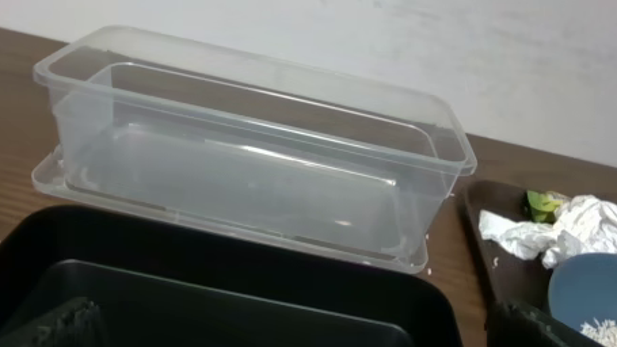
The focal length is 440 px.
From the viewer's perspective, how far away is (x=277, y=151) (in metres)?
0.32

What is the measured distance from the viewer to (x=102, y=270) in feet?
0.95

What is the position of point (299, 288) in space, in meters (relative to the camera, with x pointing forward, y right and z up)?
(0.296, -0.007, -0.077)

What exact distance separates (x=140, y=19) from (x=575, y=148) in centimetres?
62.7

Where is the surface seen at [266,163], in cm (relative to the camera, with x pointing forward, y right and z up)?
(32.5, -3.1, 0.8)

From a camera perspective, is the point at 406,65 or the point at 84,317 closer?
the point at 84,317

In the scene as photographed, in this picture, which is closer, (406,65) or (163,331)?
(163,331)

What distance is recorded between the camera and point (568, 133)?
619mm

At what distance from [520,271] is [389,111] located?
179 millimetres

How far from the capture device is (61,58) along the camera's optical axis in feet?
1.05

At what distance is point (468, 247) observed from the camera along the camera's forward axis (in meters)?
0.40

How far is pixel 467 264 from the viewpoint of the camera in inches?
14.96

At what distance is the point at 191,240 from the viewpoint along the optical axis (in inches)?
11.12

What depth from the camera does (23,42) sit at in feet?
1.84

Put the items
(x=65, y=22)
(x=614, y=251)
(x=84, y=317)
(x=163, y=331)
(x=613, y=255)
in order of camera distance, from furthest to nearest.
(x=65, y=22), (x=614, y=251), (x=613, y=255), (x=163, y=331), (x=84, y=317)

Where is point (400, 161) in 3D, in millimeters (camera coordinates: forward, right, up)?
(306, 63, 8)

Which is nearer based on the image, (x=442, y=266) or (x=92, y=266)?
(x=92, y=266)

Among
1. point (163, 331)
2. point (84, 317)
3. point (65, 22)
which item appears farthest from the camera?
point (65, 22)

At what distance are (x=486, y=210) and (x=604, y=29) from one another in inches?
12.30

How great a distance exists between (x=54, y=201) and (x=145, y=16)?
326 mm

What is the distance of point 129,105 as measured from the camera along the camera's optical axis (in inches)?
11.74

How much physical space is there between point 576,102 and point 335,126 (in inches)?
15.05

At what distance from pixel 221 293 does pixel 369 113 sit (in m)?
0.21
